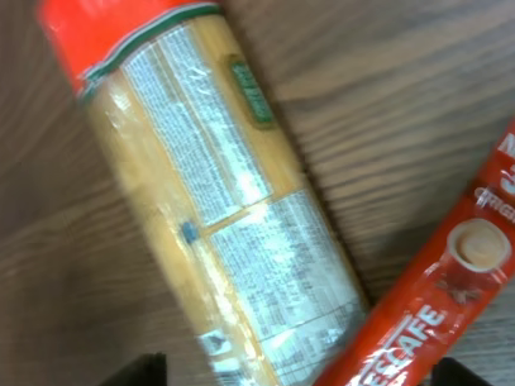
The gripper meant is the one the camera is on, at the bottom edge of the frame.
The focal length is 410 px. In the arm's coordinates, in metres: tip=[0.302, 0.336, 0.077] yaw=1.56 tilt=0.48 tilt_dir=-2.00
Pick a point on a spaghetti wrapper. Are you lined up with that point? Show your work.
Spaghetti wrapper: at (201, 158)
Spot straight below the gripper: (392, 267)
Error right in the image ≈ -0.071 m
Error up in the image ≈ 0.044 m
Image right, in the arm's axes = (cos(yaw), sin(yaw)) = (cos(1.56), sin(1.56)) = (0.011, 1.000)
Image up, in the arm's axes = (-sin(yaw), cos(yaw)) = (-1.000, 0.011)
Move = error right × image right + error up × image up = -0.071 × (0.011, 1.000) + 0.044 × (-1.000, 0.011) = (-0.045, -0.071) m
Target = tip + move = (0.302, 0.336) + (-0.045, -0.071) = (0.257, 0.265) m
Distance to move = √((-0.045)² + (-0.071)²) = 0.084 m
Lined up (within 0.02 m)? 0.084 ≥ 0.02, so no
